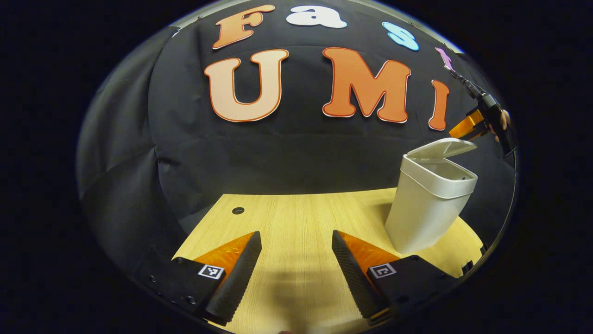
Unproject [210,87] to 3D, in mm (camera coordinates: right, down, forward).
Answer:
(-318, -345, 401)

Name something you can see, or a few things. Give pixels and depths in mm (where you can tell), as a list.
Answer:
- wooden desktop [296, 218]: 503 mm
- white garbage bin [428, 203]

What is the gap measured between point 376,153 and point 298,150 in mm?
314

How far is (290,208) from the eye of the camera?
558 millimetres

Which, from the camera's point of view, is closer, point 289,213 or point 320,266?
point 320,266

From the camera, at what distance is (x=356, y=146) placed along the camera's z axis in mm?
517

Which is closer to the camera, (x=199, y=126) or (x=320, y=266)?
(x=320, y=266)

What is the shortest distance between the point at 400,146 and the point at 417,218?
1.247 feet

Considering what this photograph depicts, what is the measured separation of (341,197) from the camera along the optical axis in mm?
608

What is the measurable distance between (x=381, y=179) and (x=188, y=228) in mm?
969

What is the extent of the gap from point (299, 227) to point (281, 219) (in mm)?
75

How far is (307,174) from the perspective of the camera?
57.7 centimetres

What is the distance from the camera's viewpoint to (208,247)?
351 millimetres

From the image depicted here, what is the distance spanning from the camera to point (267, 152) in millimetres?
532

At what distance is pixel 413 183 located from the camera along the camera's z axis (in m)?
0.275

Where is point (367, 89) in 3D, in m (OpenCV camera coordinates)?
(0.251, -0.319, 0.405)

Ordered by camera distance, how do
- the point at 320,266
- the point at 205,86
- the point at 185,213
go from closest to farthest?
1. the point at 320,266
2. the point at 205,86
3. the point at 185,213

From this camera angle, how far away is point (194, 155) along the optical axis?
0.509 metres
